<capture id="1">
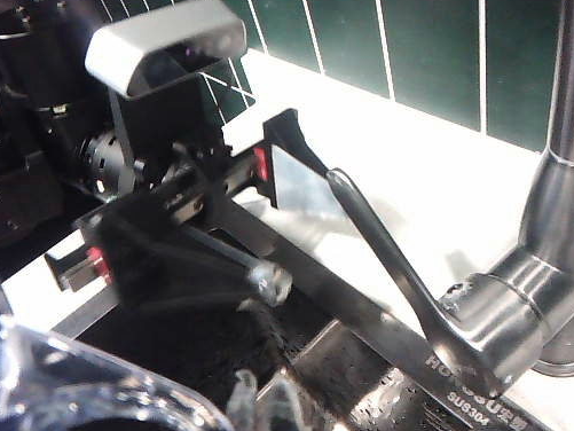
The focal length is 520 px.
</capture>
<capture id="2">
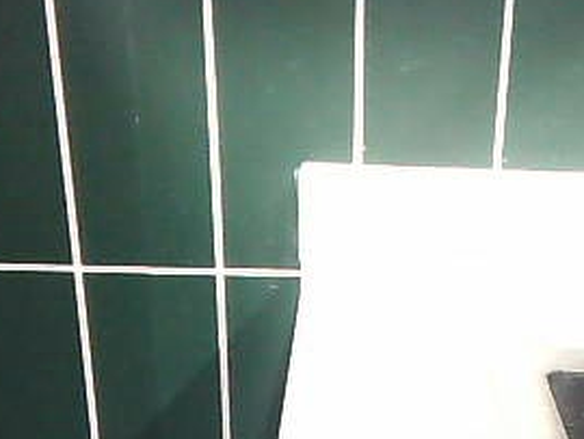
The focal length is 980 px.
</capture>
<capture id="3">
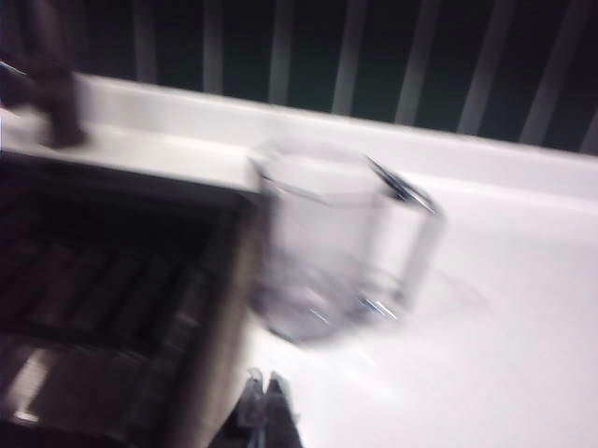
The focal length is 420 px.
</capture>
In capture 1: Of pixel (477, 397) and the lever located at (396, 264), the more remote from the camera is pixel (477, 397).
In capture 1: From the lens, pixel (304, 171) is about 11.2 in away.
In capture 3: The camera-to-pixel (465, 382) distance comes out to 9.9 in.
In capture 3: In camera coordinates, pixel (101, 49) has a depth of 19.4 in.
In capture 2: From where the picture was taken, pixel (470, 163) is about 21.3 in away.
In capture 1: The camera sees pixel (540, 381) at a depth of 11.0 in.
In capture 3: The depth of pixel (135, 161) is 17.9 in.
